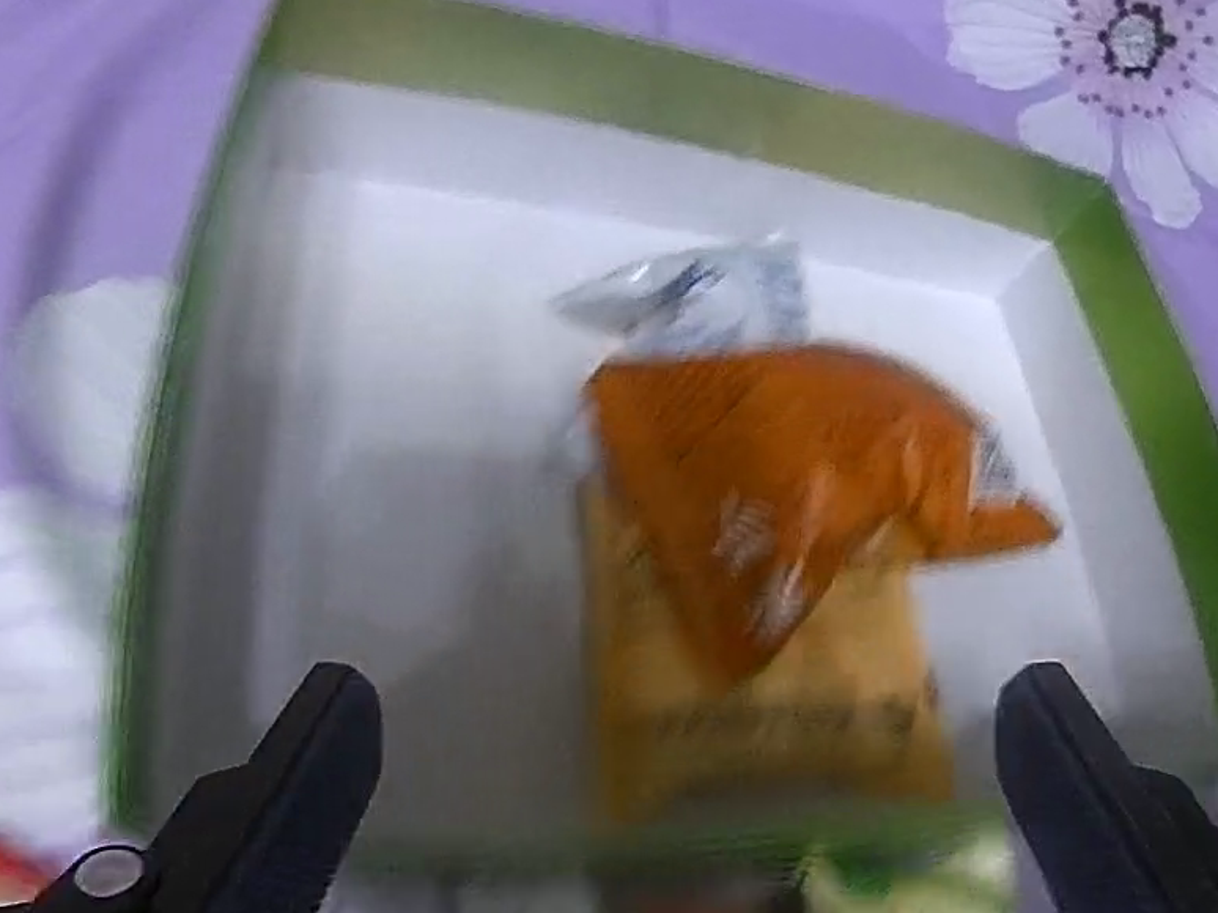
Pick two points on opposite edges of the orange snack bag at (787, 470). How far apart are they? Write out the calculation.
Actual size: about 7.4 cm
Edges: (640, 538), (951, 396)
Size in pixels = sqrt((951 - 640)^2 + (538 - 396)^2) = 342 px
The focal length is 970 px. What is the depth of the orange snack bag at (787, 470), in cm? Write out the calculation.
Depth = focal length * actual size / size in pixels = 970 * 7.4 / 342 = 21.0 cm
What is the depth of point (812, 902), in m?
0.180
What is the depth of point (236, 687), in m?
0.185
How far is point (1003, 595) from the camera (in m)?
0.282
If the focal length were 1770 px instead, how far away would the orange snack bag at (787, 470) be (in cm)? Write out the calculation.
Depth = focal length * actual size / size in pixels = 1770 * 7.4 / 342 = 38.3 cm
